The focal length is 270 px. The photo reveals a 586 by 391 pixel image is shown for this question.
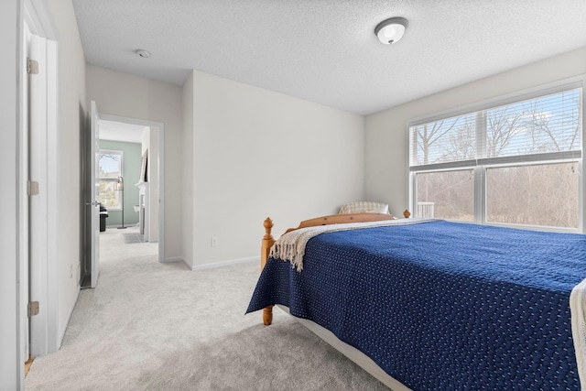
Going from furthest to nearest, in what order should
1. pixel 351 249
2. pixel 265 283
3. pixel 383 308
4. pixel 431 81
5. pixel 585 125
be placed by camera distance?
1. pixel 431 81
2. pixel 585 125
3. pixel 265 283
4. pixel 351 249
5. pixel 383 308

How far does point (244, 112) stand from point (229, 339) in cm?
284

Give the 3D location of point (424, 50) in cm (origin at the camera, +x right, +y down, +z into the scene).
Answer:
(136, -150, 279)

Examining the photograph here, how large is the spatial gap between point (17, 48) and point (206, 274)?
2582 mm

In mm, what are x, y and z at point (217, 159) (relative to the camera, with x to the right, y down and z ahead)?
(-976, -462, 3484)

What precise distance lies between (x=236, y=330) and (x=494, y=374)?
1544 millimetres

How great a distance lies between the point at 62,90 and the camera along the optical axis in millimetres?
1867

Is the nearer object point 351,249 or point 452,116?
point 351,249

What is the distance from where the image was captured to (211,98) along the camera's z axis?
3.43 m

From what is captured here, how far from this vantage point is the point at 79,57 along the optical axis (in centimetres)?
261

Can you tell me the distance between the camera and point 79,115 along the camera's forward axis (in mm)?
2629

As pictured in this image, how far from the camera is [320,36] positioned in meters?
2.58

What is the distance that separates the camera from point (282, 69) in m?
3.27

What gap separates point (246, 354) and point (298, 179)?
2.93m

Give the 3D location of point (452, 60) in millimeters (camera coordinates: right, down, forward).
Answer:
(1761, -1483, 2971)

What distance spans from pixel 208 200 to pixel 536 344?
127 inches

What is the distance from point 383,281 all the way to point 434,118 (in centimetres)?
357

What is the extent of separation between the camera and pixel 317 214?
4.48 metres

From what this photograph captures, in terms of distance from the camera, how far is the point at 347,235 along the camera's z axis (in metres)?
1.68

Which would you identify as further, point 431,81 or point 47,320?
point 431,81

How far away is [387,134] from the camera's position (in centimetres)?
466

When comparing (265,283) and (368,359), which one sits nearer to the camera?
(368,359)

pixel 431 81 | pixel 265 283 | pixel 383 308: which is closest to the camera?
pixel 383 308
